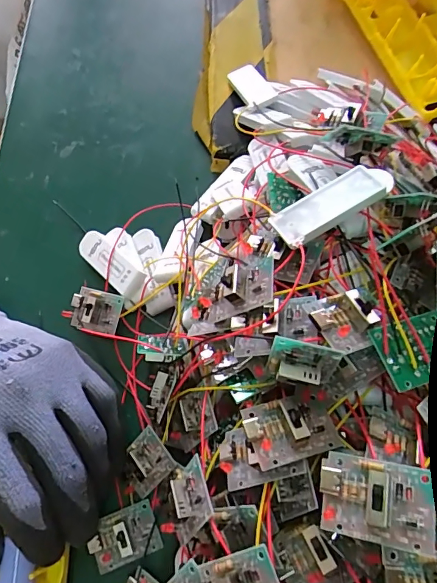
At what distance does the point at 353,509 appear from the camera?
0.480ft

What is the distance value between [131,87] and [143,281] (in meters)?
0.179

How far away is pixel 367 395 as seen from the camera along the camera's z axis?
0.620 ft

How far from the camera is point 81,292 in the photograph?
0.278 meters

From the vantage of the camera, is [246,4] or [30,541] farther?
[246,4]

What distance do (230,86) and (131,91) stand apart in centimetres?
8.5

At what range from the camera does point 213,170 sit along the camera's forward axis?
0.313m

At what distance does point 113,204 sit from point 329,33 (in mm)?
229

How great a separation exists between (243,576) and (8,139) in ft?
1.098

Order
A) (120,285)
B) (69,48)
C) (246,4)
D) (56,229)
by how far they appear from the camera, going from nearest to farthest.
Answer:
(120,285), (56,229), (246,4), (69,48)

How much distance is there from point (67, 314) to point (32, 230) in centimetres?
7.4

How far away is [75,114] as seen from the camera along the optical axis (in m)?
0.341

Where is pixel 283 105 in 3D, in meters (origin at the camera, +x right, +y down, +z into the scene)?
(0.043, -0.124, 0.285)

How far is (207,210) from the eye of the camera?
0.925ft

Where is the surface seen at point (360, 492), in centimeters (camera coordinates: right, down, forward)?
(4.9, 6.9, 14.7)

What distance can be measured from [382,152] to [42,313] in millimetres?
226

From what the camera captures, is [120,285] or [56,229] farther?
[56,229]

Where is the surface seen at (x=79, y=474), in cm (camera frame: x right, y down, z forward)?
(-6.5, 8.6, 20.1)

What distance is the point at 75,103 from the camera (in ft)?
1.135

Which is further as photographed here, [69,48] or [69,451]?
[69,48]

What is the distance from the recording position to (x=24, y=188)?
1.043 ft

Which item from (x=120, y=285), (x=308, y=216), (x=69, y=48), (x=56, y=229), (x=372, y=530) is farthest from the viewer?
(x=69, y=48)

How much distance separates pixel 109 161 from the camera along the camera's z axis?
1.068 feet
